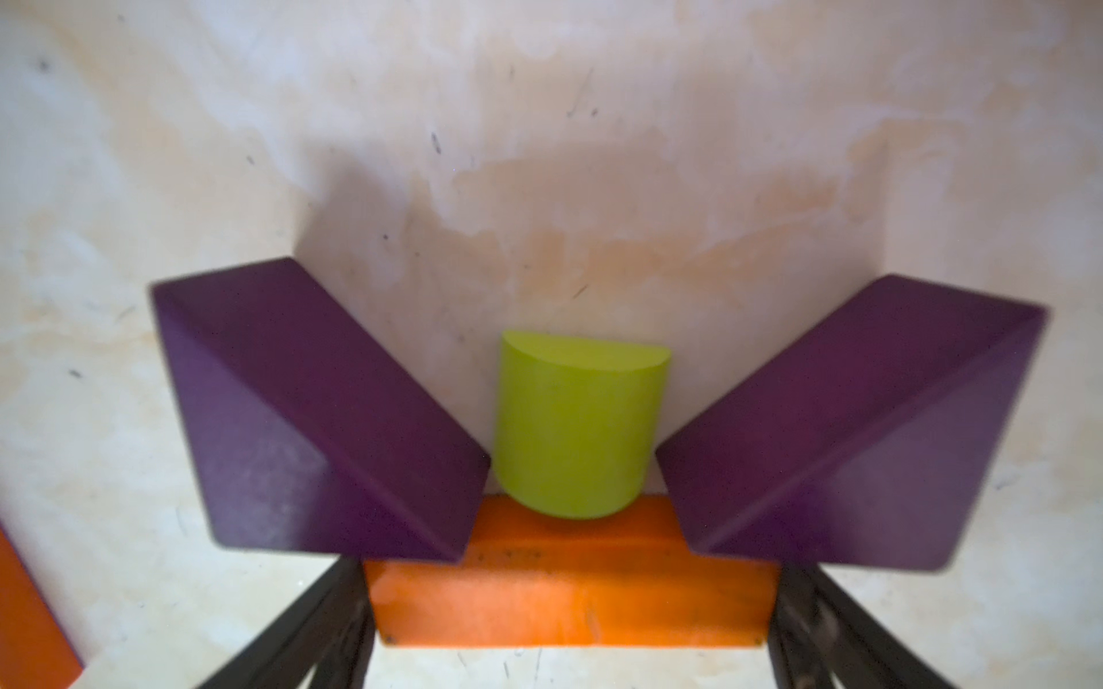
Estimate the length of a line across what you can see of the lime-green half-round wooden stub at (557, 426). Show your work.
True span ≈ 3.1 cm
Endpoints: (496, 420), (653, 436)
Span in the image = √((653 − 496)² + (436 − 420)²) = 158 px
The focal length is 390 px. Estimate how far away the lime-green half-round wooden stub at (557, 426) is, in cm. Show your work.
Depth = focal length × true span ÷ span in the image = 390 × 3.1 ÷ 158 = 7.7 cm
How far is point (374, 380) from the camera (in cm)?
7.5
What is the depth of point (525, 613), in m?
0.08
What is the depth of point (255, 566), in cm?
10.3
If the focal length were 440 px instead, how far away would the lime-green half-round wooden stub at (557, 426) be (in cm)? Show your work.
Depth = focal length × true span ÷ span in the image = 440 × 3.1 ÷ 158 = 8.6 cm
